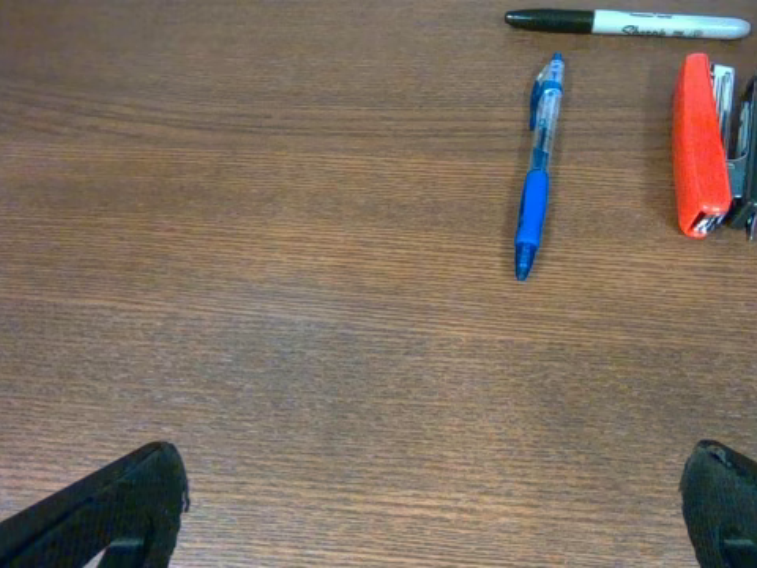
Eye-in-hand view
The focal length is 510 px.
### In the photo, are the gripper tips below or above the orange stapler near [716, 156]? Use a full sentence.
The gripper tips appear below the orange stapler near [716, 156] in the photo.

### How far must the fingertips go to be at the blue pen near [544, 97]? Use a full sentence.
The distance separating the blue pen near [544, 97] from the fingertips is 22.4 centimetres.

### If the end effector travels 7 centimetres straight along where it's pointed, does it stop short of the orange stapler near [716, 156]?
yes

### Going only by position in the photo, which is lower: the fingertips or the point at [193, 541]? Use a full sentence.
The point at [193, 541] is lower in the photo.

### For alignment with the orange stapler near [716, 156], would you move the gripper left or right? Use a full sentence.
The side of the gripper that the orange stapler near [716, 156] is on is the right.

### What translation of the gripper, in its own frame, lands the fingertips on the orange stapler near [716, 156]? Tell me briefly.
Go 12.4 centimetres right, 2.4 centimetres up and 15.8 centimetres forward.

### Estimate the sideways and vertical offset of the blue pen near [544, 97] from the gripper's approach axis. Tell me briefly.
Shift 5.5 centimetres right and 4.3 centimetres up.

